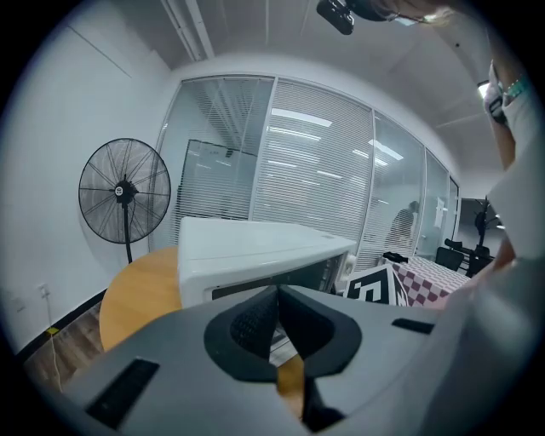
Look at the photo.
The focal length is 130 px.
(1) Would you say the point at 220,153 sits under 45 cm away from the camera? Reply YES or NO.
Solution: NO.
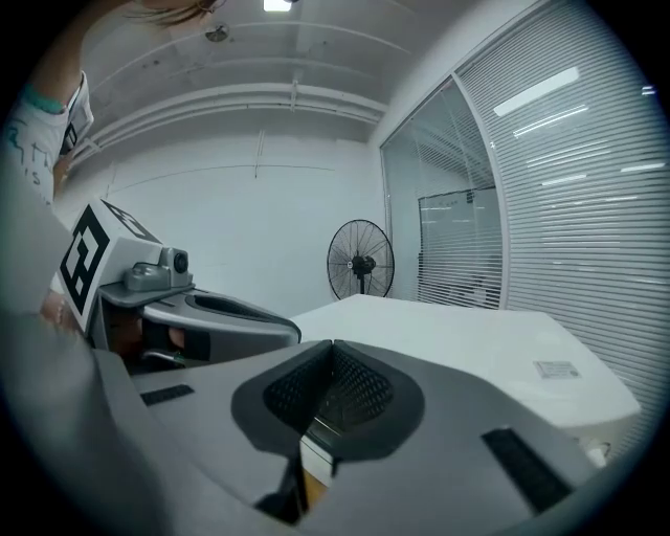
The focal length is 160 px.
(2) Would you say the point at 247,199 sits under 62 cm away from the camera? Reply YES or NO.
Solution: NO.
